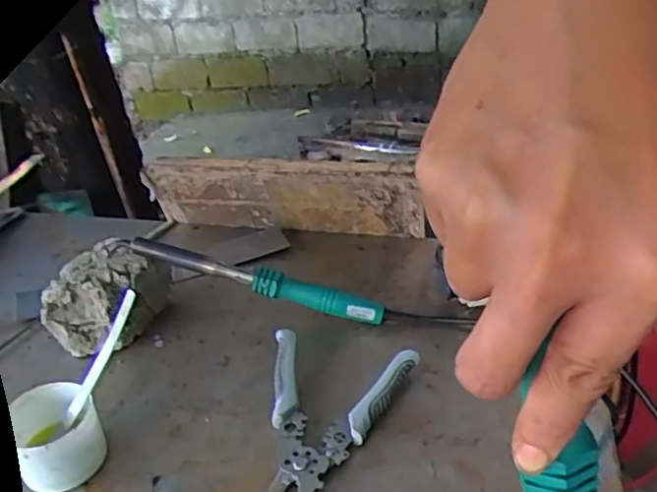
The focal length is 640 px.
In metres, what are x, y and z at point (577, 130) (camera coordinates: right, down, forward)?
(0.065, -0.030, 0.166)

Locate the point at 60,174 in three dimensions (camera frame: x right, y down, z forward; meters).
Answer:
(-0.646, -0.172, 1.531)

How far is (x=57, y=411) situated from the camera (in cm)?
49.4

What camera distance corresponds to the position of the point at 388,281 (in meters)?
0.671

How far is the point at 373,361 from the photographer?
57.1 centimetres

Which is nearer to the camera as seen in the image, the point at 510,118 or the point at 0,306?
the point at 510,118

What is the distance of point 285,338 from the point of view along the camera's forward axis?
565 mm

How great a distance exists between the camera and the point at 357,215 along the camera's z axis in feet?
2.388

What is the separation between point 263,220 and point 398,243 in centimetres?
16.5

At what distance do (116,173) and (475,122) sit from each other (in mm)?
1505

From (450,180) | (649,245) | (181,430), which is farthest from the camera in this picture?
(181,430)

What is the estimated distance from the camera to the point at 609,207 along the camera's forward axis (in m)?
0.160

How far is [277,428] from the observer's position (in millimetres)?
499

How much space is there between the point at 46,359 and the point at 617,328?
0.556 metres

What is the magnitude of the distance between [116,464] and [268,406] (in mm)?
125

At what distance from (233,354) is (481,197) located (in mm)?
450

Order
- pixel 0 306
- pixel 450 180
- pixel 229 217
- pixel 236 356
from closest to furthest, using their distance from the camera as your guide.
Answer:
pixel 450 180 < pixel 236 356 < pixel 0 306 < pixel 229 217

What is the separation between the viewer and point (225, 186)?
72.9 centimetres

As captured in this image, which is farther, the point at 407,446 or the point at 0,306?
the point at 0,306

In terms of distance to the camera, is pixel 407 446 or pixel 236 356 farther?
pixel 236 356

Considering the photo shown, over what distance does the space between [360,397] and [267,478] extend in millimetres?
101

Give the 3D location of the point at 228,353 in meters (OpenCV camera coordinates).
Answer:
(-0.093, 0.100, 0.589)

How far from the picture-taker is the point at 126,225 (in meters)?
0.790
